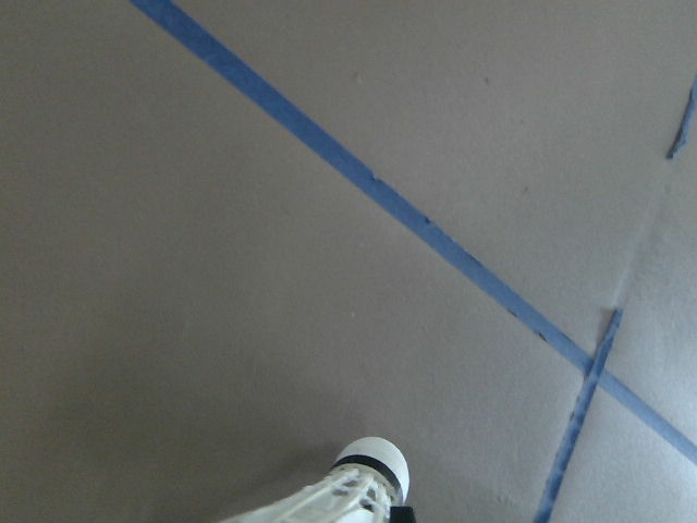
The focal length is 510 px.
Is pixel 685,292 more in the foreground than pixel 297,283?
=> No
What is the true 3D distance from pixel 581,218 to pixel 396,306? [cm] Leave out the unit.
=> 13.5
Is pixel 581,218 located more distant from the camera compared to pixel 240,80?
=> Yes
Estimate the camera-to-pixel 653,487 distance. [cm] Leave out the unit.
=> 30.9
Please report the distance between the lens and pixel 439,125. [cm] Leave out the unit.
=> 23.7
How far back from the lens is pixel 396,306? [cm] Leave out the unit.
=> 22.0
